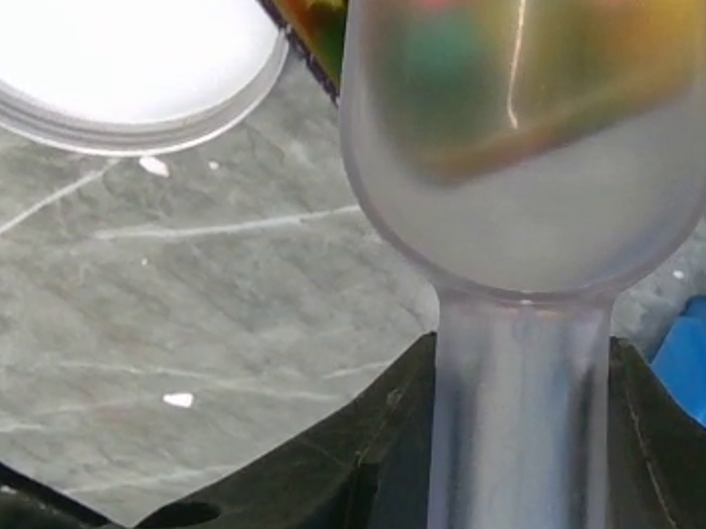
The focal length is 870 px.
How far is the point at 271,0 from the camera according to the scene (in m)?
0.157

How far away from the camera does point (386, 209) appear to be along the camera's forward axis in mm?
121

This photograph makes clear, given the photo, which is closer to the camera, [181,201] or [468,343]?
[468,343]

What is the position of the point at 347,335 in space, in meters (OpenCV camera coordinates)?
(-0.001, 0.024, 0.307)

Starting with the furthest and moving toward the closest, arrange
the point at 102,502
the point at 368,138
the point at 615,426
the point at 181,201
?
the point at 102,502
the point at 181,201
the point at 368,138
the point at 615,426

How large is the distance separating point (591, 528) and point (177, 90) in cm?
16.0

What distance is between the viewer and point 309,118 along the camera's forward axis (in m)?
0.242

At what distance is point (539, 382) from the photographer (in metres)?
0.118

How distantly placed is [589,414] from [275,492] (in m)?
0.054

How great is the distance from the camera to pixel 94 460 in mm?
355

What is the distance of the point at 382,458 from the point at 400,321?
0.212m

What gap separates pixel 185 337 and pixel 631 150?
218 mm

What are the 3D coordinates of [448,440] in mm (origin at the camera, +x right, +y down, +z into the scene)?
(14, 25, 123)

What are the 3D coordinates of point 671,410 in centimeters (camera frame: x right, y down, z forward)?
(3.8, 1.8, 10.0)

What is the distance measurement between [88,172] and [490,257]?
0.545 ft

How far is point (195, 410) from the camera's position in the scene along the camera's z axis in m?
0.335

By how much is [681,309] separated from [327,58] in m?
0.190

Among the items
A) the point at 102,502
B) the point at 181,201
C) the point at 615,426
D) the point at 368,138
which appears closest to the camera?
the point at 615,426

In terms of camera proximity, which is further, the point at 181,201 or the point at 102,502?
the point at 102,502

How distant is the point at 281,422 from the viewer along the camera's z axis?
34.2 cm

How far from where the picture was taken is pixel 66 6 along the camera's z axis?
0.712ft

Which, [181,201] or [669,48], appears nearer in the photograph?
[669,48]

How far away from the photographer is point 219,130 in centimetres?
24.0
